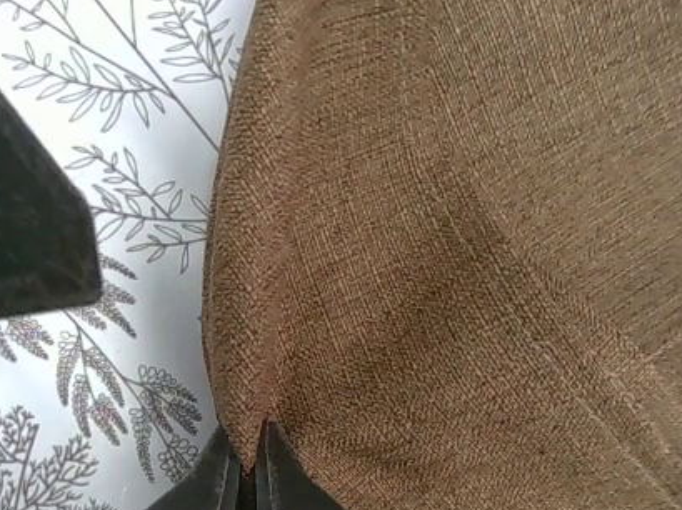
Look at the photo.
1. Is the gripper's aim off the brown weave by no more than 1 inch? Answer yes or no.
No
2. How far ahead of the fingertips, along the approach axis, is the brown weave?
1.2 inches
